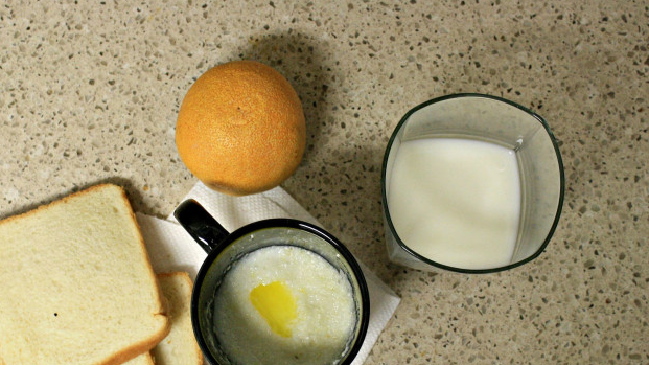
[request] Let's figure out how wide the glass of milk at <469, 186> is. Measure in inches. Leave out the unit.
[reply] 4.0
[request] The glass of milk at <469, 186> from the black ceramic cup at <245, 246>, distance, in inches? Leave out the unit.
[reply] 5.0
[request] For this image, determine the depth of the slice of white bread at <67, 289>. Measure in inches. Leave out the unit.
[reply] 20.3
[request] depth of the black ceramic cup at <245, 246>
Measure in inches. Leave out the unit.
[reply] 19.0
